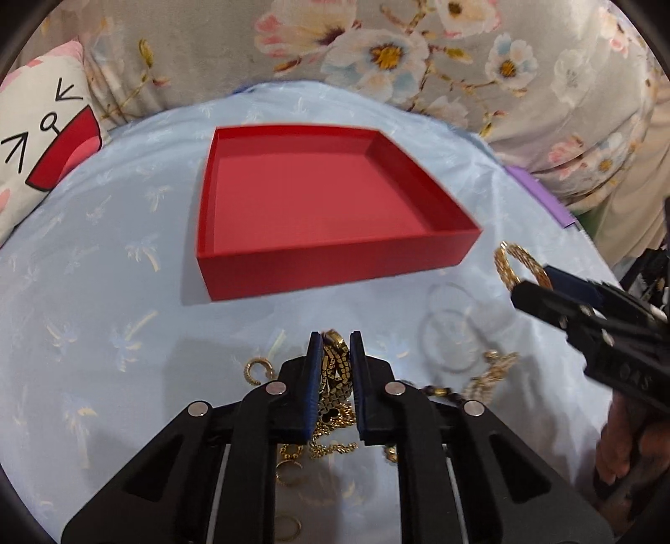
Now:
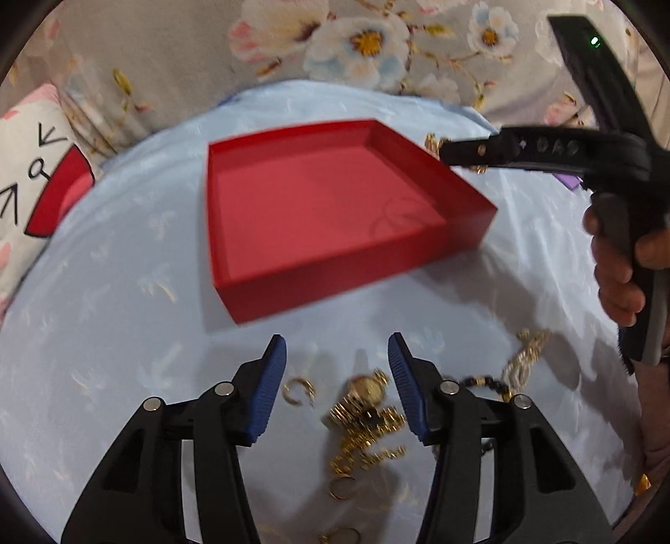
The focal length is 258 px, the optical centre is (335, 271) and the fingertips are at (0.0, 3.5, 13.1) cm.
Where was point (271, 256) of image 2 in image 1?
[255, 239]
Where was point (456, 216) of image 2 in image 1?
[440, 231]
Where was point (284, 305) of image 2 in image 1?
[260, 288]
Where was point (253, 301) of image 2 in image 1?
[232, 279]
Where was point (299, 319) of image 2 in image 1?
[272, 305]
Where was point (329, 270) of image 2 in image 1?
[310, 262]
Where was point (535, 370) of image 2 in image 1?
[499, 390]
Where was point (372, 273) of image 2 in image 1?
[351, 272]
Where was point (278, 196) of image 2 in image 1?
[272, 188]
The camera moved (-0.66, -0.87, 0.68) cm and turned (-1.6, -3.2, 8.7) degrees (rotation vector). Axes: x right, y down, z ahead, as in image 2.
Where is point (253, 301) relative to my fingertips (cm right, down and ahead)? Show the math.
Same point in image 1: (232, 279)
Lens distortion: small
Without the rotation = (232, 279) rotated by (1.6, 3.2, -8.7) degrees = (250, 286)
Shift in y = 286 − 301 = -15 px
Pixels from centre = 286 − 271 = 15 px
Depth = (focal length × move down − pixels from centre × move ahead) ÷ shift = (258 × (-0.87) − 15 × 0.68) ÷ (-15) = (-224.46 − 10.2) ÷ (-15) = -234.66 ÷ (-15) = 15.6 cm
Right of the camera ≈ -5.1 cm
Down from the camera ≈ 1.9 cm
From the fingertips = (right, down, depth) − fingertips = (-5.1, 1.9, 15.6) − (0.0, 3.5, 13.1) = (-5.1, -1.6, 2.5) cm
Is that point where the fingertips would close? no
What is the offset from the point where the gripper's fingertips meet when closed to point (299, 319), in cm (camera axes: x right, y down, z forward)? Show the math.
Same point in image 1: (272, 305)
Lens distortion: small
Without the rotation = (272, 305) rotated by (1.6, 3.2, -8.7) degrees = (292, 305)
Shift in y = 305 − 319 = -14 px
Pixels from centre = 305 − 271 = 34 px
Depth = (focal length × move down − pixels from centre × move ahead) ÷ shift = (258 × (-0.87) − 34 × 0.68) ÷ (-14) = (-224.46 − 23.12) ÷ (-14) = -247.58 ÷ (-14) = 17.7 cm
Right of the camera = (x − centre x) × depth ÷ focal length = (299 − 335) × 17.7 ÷ 258 = -2.5 cm
Down from the camera = (y − centre y) × depth ÷ focal length = (319 − 271) × 17.7 ÷ 258 = 3.3 cm
From the fingertips = (right, down, depth) − fingertips = (-2.5, 3.3, 17.7) − (0.0, 3.5, 13.1) = (-2.5, -0.2, 4.6) cm
Is that point where the fingertips would close? no
